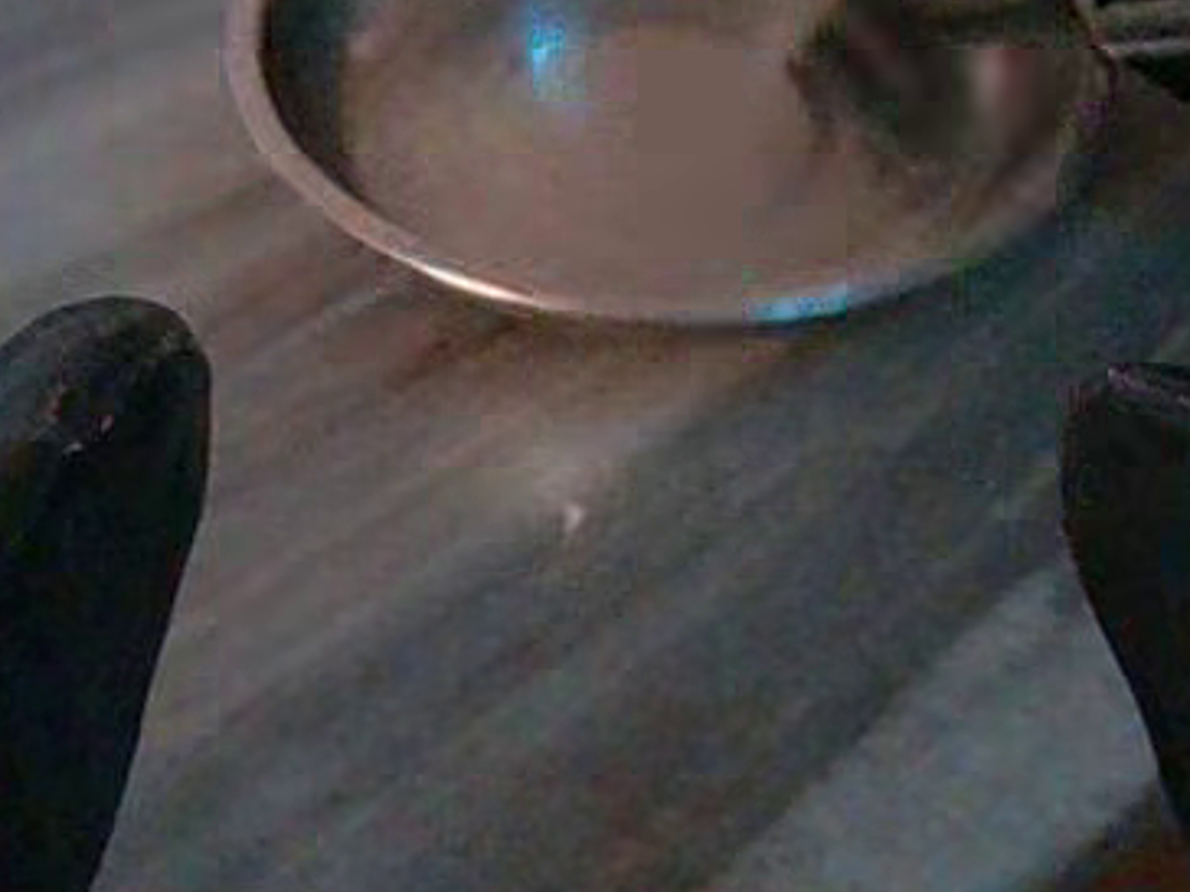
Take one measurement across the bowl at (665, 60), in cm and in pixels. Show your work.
True size ≈ 16.0 cm
Endpoints: (227, 60), (1096, 60)
Apparent size = 1096 - 227 = 869 px
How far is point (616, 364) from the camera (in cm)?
21.5
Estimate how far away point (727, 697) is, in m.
0.162
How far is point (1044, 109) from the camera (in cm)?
24.0
